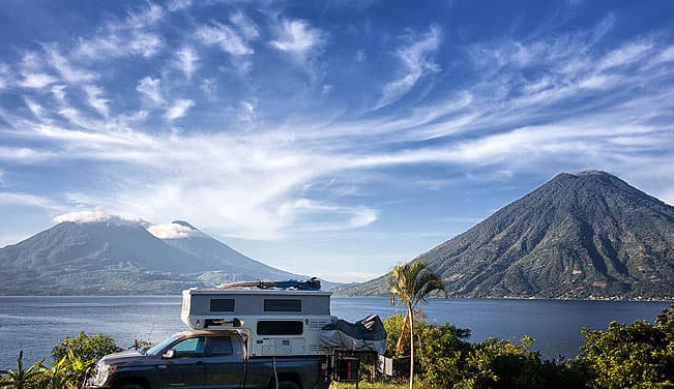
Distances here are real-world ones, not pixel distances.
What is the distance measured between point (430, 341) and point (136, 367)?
10.7 metres

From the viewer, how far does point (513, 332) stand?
246ft

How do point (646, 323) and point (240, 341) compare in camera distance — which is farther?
point (646, 323)

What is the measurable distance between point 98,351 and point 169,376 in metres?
9.86

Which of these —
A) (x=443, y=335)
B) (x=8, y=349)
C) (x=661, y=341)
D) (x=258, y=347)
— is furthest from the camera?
(x=8, y=349)

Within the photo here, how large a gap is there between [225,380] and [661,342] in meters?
12.0

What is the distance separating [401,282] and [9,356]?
41.4m

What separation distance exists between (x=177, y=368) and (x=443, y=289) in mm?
8737

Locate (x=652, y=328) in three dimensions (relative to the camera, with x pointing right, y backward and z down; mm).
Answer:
(9117, -15869, 3889)

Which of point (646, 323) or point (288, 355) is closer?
point (288, 355)

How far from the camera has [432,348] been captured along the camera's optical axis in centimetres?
1832

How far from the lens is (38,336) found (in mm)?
61499

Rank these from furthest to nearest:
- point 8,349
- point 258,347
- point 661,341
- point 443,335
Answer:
point 8,349
point 443,335
point 661,341
point 258,347

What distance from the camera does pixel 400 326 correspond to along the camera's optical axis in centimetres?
2079

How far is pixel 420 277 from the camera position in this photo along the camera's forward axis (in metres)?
16.8

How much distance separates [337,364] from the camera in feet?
40.0

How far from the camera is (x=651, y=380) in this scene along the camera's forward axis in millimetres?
13891

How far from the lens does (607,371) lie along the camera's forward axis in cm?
1464

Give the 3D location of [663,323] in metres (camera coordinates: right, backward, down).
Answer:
(9.65, -16.28, 3.83)

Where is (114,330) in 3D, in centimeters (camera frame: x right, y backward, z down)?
(-2838, -6887, 1741)

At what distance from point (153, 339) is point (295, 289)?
51170 millimetres

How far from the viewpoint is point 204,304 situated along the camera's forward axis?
11658 millimetres
